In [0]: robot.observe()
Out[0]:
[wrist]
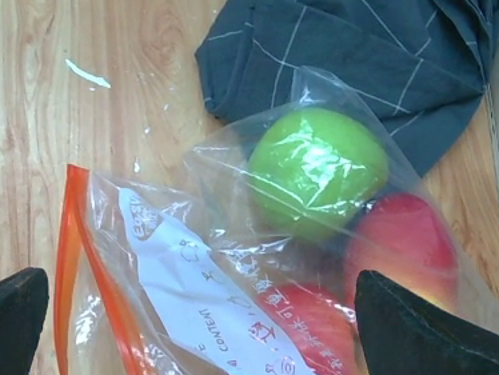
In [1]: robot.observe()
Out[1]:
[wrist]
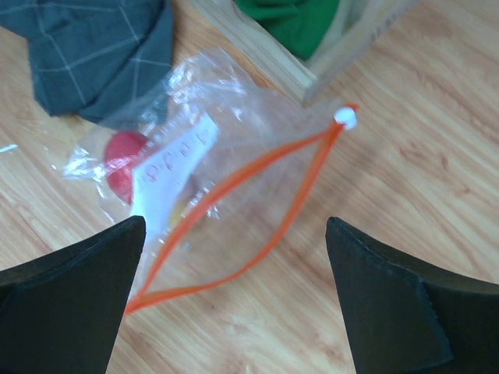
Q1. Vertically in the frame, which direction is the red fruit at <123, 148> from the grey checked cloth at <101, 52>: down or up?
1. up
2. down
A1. 2

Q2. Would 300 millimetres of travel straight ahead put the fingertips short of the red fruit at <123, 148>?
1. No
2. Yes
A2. 1

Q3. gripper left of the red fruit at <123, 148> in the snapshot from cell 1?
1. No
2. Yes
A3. 1

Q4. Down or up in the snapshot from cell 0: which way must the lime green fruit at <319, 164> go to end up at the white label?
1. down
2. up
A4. 1

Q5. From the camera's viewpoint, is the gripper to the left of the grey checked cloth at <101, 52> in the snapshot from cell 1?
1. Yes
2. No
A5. 2

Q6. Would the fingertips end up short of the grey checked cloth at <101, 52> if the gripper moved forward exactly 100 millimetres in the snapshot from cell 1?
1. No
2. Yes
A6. 2

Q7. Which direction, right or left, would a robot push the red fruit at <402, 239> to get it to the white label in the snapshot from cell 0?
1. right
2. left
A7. 2

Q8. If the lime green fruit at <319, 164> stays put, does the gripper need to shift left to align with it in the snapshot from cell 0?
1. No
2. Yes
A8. 1

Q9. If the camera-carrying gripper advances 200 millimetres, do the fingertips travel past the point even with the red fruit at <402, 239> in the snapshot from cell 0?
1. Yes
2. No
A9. 1

